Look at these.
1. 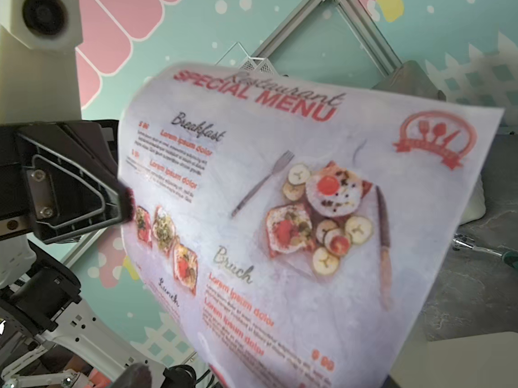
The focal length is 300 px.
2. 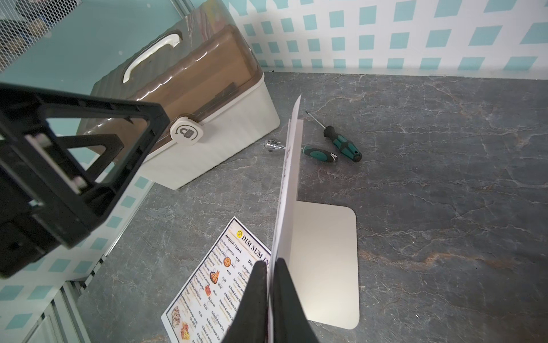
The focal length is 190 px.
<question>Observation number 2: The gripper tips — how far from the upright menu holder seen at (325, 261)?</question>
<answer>232 mm</answer>
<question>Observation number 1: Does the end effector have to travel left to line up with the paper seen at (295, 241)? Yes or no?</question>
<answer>no</answer>
